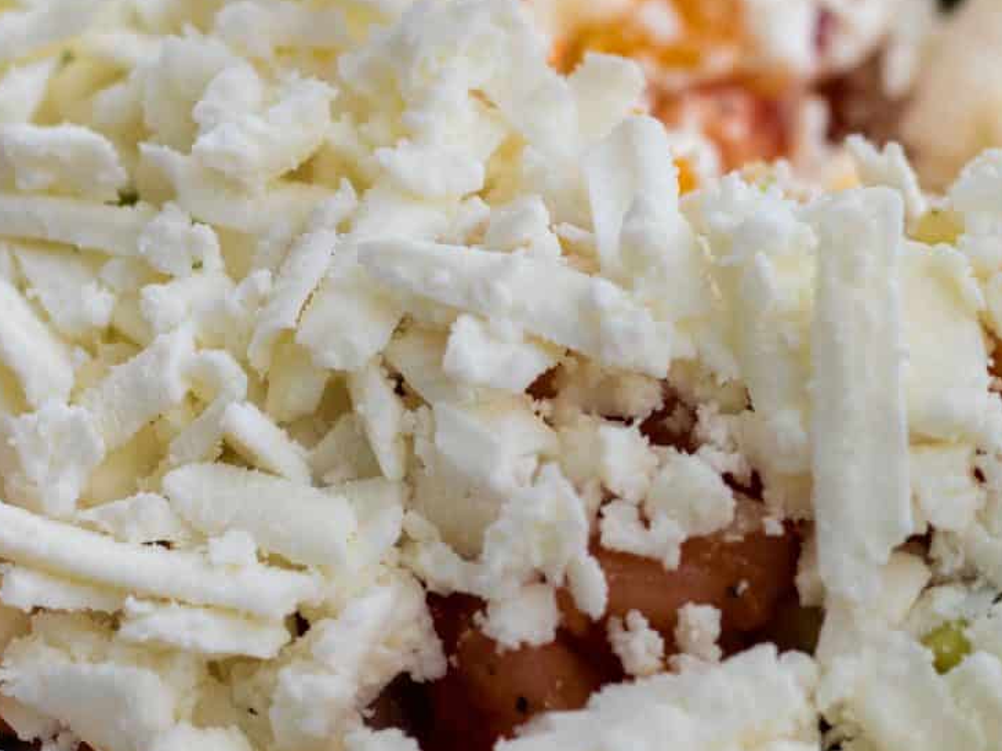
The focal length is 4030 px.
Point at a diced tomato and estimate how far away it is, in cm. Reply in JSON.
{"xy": [710, 580], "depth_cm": 27.3}
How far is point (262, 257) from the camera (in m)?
0.30
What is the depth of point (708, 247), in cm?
28.3
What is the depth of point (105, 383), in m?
0.29
